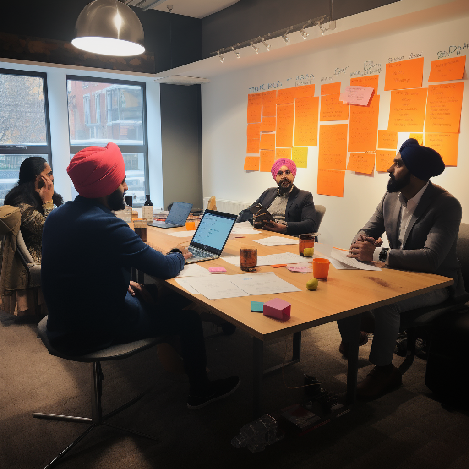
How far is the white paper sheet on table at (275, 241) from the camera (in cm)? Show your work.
Endpoints: (253, 240), (299, 242)
Real size ≈ 30.9 cm
Size in the image = √((299 - 253)² + (242 - 240)²) = 46 px
Focal length ≈ 400 px
Depth = focal length × real size / size in the image = 400 × 30.9 / 46 = 268.7 cm
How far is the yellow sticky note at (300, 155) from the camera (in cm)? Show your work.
Endpoints: (299, 146), (299, 167)
Real size ≈ 22.3 cm
Size in the image = 167 - 146 = 21 px
Depth = focal length × real size / size in the image = 400 × 22.3 / 21 = 424.8 cm
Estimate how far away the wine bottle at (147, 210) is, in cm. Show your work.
Endpoints: (149, 194), (149, 223)
Real size ≈ 26.0 cm
Size in the image = 223 - 194 = 29 px
Depth = focal length × real size / size in the image = 400 × 26.0 / 29 = 358.6 cm
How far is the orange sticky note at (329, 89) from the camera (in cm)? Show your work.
Endpoints: (320, 90), (340, 87)
Real size ≈ 19.0 cm
Size in the image = √((340 - 320)² + (90 - 87)²) = 20 px
Depth = focal length × real size / size in the image = 400 × 19.0 / 20 = 380.0 cm
